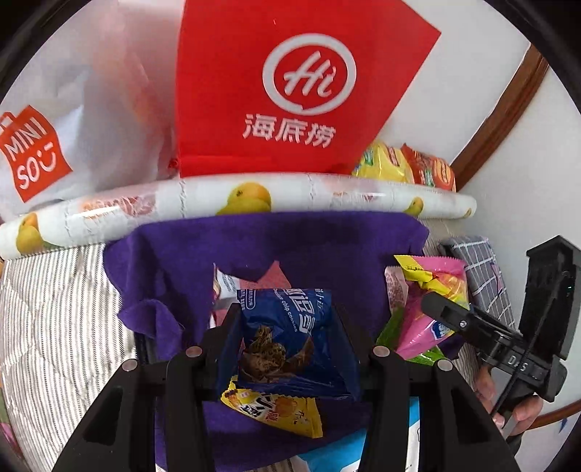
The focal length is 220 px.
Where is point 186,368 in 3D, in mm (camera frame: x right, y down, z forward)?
(-35, 41, 65)

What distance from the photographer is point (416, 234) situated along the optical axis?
26.7 cm

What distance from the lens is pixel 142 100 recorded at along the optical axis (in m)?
0.141

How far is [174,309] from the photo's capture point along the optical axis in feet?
0.548

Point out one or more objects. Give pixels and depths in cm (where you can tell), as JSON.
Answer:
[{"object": "white Miniso bag", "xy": [47, 138]}, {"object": "fruit-print roll", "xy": [254, 200], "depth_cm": 19.6}, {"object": "small yellow packet", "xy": [276, 410], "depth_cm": 12.1}, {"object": "blue cookie packet", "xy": [291, 341], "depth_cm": 10.1}, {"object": "purple cloth", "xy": [309, 247], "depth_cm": 24.1}, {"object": "red paper bag", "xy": [283, 91], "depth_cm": 15.9}]

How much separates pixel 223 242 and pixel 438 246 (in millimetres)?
351

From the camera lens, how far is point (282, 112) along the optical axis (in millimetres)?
180

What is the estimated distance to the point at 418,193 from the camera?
28.7 cm

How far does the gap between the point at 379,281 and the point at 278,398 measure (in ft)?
0.597

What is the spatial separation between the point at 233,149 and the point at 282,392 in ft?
0.708

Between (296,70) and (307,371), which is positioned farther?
(296,70)

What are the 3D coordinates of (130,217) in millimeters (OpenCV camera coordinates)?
(-135, -30, 157)

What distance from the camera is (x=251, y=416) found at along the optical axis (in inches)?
4.97

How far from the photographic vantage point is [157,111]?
6.72 inches

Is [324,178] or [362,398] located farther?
[324,178]

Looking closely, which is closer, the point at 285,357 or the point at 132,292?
the point at 285,357

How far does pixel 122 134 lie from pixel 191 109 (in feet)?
0.223

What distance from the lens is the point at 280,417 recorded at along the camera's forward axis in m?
0.121
